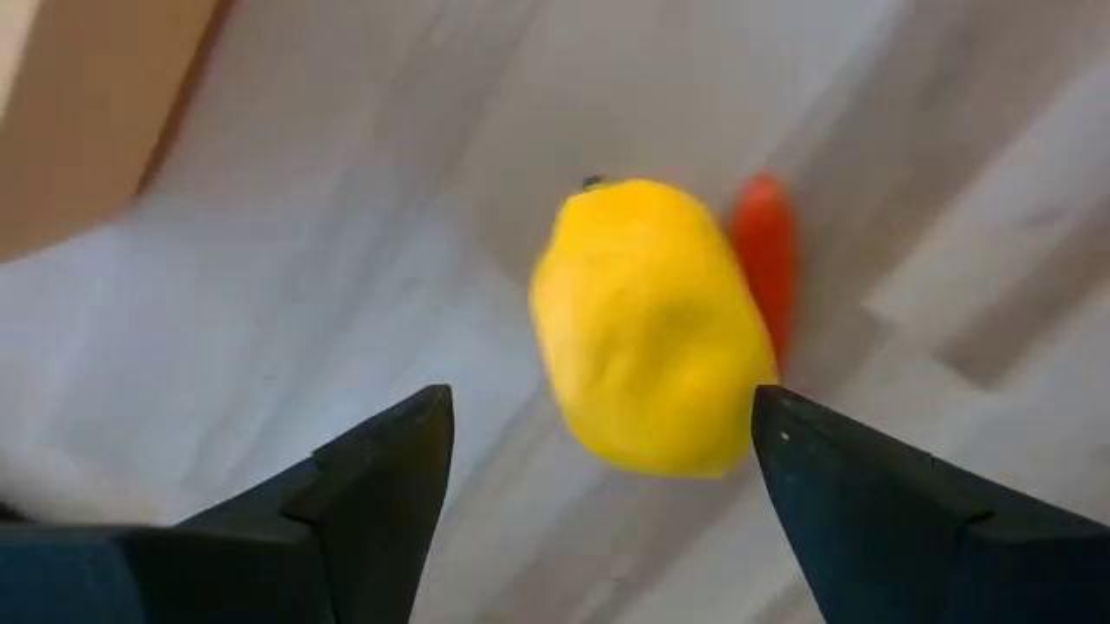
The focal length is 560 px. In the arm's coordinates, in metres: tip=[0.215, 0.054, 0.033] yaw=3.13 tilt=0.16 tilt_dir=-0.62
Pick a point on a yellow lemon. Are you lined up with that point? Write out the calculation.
Yellow lemon: at (651, 330)
Where the gripper would land: (610, 413)
Error right in the picture ≈ 0.007 m
Error up in the picture ≈ 0.017 m
Picture right, in the arm's axes = (cos(yaw), sin(yaw)) = (cos(3.13), sin(3.13)) = (-1.000, 0.012)
Picture up, in the arm's axes = (-sin(yaw), cos(yaw)) = (-0.012, -1.000)
Move = error right × picture right + error up × picture up = 0.007 × (-1.000, 0.012) + 0.017 × (-0.012, -1.000) = (-0.007, -0.017) m
Goal = tip + move = (0.215, 0.054) + (-0.007, -0.017) = (0.208, 0.037) m
Length of the move = √((-0.007)² + (-0.017)²) = 0.018 m
Lined up (within 0.02 m)? 0.018 < 0.02, so yes
